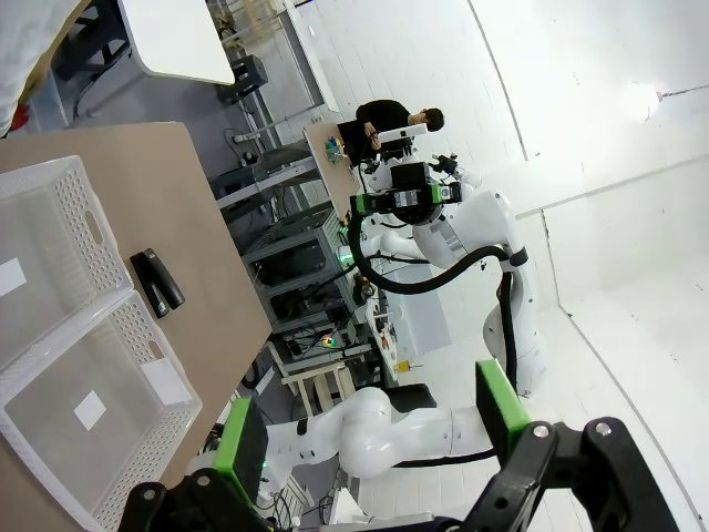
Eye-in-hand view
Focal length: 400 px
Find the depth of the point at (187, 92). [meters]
Around 2.61m.
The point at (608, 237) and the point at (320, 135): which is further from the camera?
The point at (608, 237), I'd say.
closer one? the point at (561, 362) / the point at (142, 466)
The point at (142, 466) is the nearer one.
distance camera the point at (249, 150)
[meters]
3.39m.
